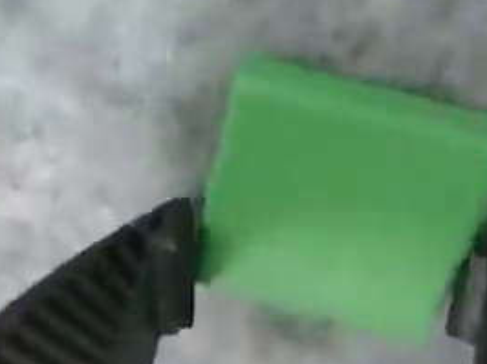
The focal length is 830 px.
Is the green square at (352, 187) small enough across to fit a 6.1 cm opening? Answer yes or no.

yes

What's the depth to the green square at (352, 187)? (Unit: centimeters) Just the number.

10.9

